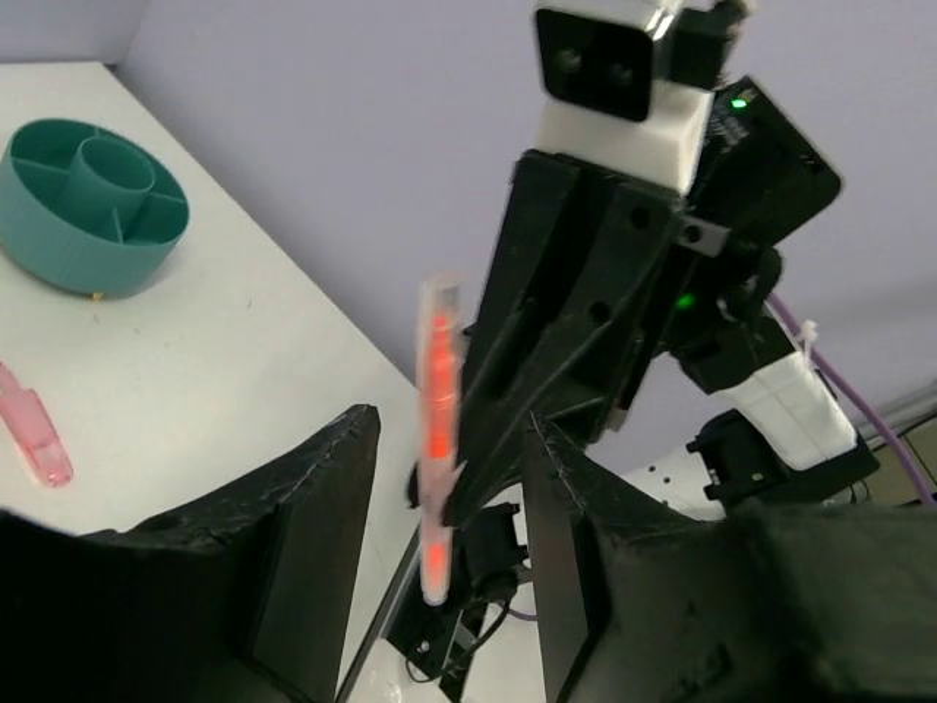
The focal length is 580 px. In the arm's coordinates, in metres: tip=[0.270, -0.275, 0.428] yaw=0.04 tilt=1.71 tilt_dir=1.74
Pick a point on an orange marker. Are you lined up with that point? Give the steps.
Orange marker: pixel (437, 347)
Going straight down, the gripper lands at: (443, 422)
Error right in the image ≈ -0.015 m
Error up in the image ≈ 0.007 m
Image right, in the arm's axes = (cos(yaw), sin(yaw)) = (cos(0.04), sin(0.04)) = (0.999, 0.040)
Image up, in the arm's axes = (-sin(yaw), cos(yaw)) = (-0.040, 0.999)
Move = error right × image right + error up × image up = -0.015 × (0.999, 0.040) + 0.007 × (-0.040, 0.999) = (-0.015, 0.006) m
Target = tip + move = (0.270, -0.275) + (-0.015, 0.006) = (0.255, -0.269) m
Length of the move = √((-0.015)² + 0.006²) = 0.016 m
Lined up (within 0.02 m)? 0.016 < 0.02, so yes
